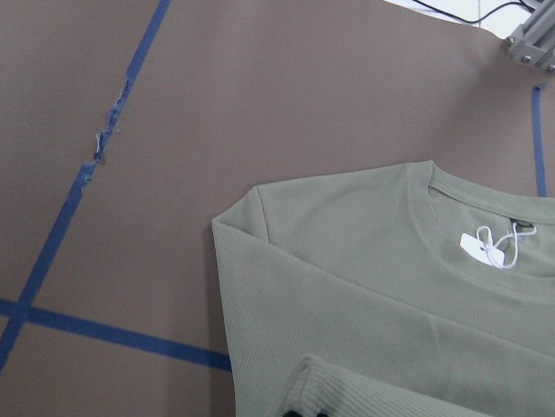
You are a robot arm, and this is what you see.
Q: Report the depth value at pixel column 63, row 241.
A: 30.1 centimeters
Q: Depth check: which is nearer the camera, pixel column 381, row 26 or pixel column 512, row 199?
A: Pixel column 512, row 199
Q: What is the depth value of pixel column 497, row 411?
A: 31.2 centimeters
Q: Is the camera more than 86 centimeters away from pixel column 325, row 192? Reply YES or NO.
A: NO
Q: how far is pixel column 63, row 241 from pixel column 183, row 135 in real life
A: 12.5 centimeters
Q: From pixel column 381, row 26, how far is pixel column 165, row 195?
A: 30.1 centimeters
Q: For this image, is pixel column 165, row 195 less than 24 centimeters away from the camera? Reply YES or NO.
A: NO
